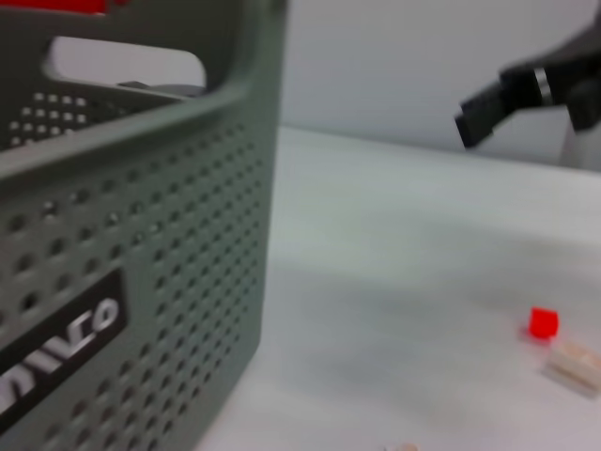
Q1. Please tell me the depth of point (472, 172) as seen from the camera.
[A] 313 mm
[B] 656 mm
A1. B

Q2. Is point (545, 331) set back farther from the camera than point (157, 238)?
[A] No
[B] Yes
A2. B

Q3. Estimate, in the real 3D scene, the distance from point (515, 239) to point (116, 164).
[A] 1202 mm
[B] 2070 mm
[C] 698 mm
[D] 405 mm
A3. D

